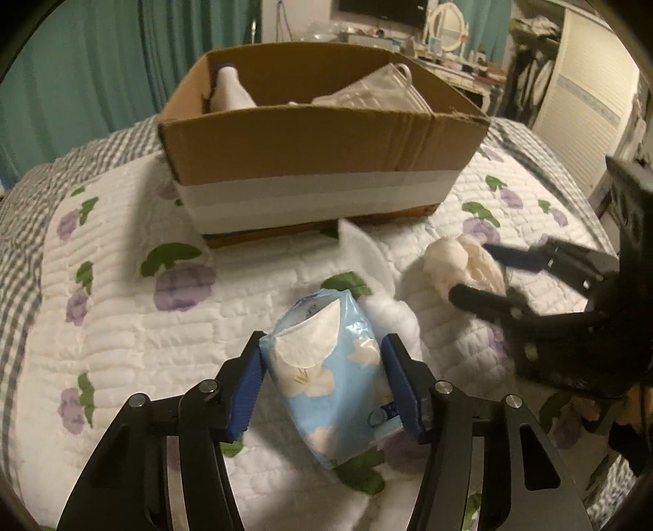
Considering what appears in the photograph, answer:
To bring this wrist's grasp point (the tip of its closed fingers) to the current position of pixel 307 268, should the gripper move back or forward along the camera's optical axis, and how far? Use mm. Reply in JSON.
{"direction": "forward", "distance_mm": 51}

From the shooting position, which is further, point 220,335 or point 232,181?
point 220,335

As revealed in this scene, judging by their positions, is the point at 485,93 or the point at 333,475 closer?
the point at 333,475

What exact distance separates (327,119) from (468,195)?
21.6cm

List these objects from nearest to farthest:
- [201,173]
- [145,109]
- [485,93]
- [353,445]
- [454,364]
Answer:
1. [353,445]
2. [201,173]
3. [454,364]
4. [145,109]
5. [485,93]

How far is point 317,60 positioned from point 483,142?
386 mm

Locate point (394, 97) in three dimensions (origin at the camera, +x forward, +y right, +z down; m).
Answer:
(0.157, 0.056, -0.139)

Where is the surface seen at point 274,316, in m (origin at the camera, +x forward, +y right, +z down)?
(0.161, -0.033, 0.027)

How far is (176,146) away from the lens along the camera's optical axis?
97mm

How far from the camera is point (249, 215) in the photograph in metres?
0.155

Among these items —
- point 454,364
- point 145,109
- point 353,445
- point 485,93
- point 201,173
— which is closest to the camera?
point 353,445

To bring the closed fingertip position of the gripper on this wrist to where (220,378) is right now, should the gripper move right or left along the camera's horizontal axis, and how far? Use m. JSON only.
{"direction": "left", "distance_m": 0.037}

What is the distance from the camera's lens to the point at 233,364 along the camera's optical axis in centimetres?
8.9

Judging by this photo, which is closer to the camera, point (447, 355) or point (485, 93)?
point (447, 355)

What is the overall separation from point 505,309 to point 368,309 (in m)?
0.080

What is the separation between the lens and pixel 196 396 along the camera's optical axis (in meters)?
0.068

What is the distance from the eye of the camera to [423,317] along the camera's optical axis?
161 millimetres

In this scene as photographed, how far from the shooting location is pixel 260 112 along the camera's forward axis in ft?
0.316

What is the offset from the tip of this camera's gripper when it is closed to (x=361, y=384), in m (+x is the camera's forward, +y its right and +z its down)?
(-0.030, 0.016, 0.012)

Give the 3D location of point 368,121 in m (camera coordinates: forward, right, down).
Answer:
(0.113, 0.023, -0.080)

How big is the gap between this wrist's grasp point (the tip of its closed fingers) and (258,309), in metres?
0.056

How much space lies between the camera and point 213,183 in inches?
4.90

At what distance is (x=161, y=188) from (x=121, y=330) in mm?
151

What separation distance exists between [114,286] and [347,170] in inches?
7.93

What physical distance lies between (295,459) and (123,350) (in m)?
0.140

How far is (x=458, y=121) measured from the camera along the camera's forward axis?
4.83 inches

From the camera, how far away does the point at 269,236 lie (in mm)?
188
